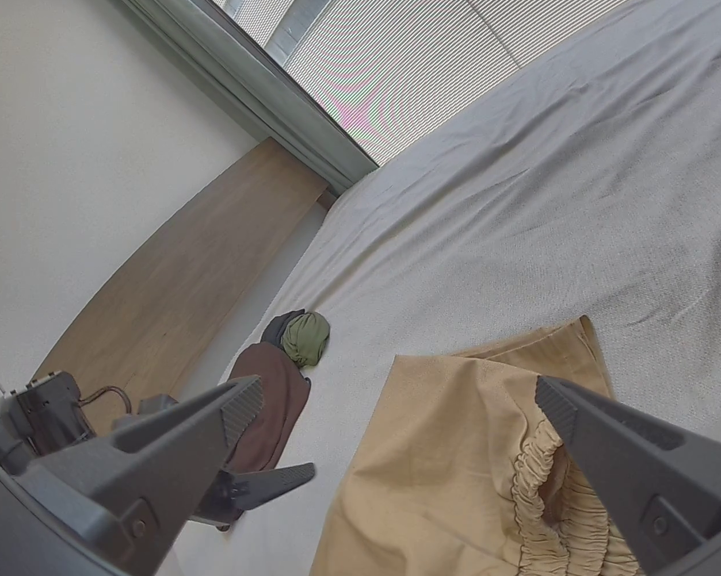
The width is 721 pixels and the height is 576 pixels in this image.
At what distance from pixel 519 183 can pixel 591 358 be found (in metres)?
0.291

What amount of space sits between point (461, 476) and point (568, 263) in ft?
0.684

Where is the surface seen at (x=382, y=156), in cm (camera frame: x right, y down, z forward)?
(9.6, -61.9, 132.5)

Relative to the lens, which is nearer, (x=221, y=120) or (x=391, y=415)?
(x=391, y=415)

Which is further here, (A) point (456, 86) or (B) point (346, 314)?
(A) point (456, 86)

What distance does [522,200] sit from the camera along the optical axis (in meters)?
0.350

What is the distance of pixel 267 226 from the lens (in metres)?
1.220

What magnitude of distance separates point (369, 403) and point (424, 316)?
0.129 m

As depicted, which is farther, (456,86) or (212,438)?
(456,86)

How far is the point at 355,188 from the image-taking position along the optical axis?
4.350 feet

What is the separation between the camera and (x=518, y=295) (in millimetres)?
278

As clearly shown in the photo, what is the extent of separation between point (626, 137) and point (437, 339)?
342mm

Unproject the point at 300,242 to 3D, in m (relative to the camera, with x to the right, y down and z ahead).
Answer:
(-0.274, -0.200, 1.335)

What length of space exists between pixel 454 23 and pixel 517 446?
1234mm

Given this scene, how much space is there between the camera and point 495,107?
65.7 centimetres

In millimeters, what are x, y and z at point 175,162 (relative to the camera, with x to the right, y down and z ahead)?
(-795, -490, 1091)

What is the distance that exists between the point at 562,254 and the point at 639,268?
0.083 m

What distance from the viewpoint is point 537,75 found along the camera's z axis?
569 mm

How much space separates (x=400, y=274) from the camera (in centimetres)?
50.3

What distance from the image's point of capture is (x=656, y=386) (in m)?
0.134

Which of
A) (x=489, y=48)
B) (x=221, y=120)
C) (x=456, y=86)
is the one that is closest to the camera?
(x=489, y=48)

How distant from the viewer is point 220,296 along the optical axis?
1037 millimetres

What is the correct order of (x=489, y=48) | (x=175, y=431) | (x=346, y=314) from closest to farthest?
1. (x=175, y=431)
2. (x=346, y=314)
3. (x=489, y=48)
